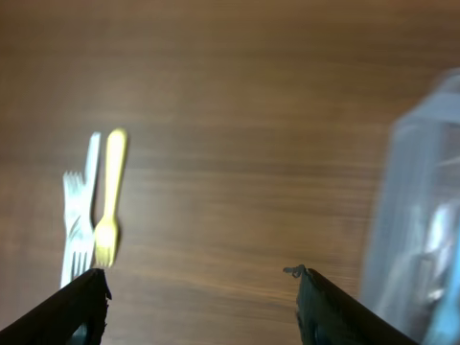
(1) If this photo were flipped horizontally, left to right, would the light blue plastic fork located at (446, 331) be on the right or left side of the yellow utensil located at (106, 228)?
Solution: Left.
(2) Which is horizontally closer to the right edge of the image, the light blue plastic fork located at (446, 331) or the yellow utensil located at (106, 228)?
Solution: The light blue plastic fork.
(3) If the image is covered over from the bottom upward, is the light blue plastic fork located at (446, 331) hidden before the yellow utensil located at (106, 228)?
Solution: Yes.
(4) If this photo were flipped upside down, would the light blue plastic fork located at (446, 331) appear above the yellow utensil located at (106, 228)?
Solution: Yes.
